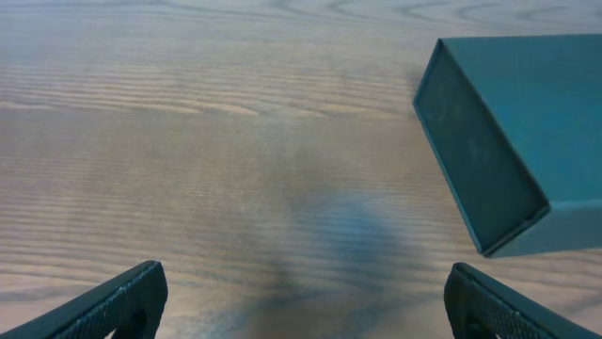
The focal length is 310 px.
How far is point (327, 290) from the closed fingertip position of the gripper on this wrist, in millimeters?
140

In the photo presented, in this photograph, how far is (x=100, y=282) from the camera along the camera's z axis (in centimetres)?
22.1

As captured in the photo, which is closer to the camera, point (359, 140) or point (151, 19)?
point (359, 140)

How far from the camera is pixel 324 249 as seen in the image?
0.793ft

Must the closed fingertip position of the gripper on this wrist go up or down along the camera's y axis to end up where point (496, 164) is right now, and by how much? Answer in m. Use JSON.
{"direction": "up", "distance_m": 0.038}

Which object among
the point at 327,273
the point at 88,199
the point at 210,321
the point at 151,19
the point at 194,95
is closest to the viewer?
the point at 210,321

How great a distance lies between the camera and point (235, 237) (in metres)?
0.245

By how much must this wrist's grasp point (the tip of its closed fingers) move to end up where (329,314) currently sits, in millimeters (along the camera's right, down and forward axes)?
(20, 67, 118)

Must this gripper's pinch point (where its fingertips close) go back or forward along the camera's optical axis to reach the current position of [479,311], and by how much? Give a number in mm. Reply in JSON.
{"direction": "back", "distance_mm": 18}

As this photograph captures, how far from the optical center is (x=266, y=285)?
223 millimetres

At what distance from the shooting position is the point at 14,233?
24.0cm

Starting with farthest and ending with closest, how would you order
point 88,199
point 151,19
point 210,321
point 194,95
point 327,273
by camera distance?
point 151,19 → point 194,95 → point 88,199 → point 327,273 → point 210,321

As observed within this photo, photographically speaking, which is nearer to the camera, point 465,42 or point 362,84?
point 465,42

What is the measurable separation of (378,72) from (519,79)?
0.166 meters

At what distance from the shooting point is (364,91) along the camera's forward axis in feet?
1.172

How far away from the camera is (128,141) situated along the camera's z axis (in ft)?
0.987

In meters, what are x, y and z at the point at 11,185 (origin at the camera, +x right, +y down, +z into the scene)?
(-0.257, 0.014, 0.266)

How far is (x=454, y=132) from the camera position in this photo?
269 millimetres

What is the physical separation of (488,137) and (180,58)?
1.160ft

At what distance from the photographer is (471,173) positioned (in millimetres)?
248

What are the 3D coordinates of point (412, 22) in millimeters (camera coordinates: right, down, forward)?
(166, -224, 460)

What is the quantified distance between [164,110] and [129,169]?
0.080 metres

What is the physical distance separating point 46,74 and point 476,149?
0.467 m

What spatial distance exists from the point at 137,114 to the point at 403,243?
0.962ft

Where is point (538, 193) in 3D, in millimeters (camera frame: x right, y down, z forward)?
(142, 14, 183)

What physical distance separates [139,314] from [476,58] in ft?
0.965

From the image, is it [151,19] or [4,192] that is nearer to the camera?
[4,192]
